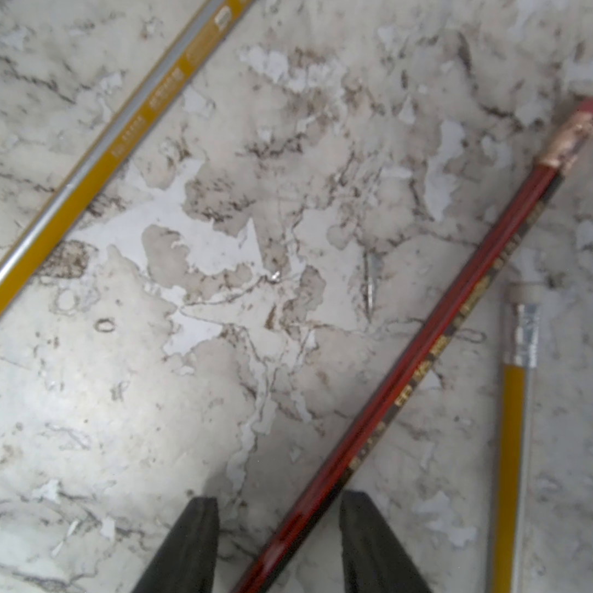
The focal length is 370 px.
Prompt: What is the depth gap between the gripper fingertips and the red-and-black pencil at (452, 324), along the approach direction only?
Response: approximately 20 mm

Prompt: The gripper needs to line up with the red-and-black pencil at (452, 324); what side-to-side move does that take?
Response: 45 mm to the right

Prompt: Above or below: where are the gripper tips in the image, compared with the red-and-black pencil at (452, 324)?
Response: below

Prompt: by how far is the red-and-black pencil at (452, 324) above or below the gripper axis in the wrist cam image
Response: 43 mm up

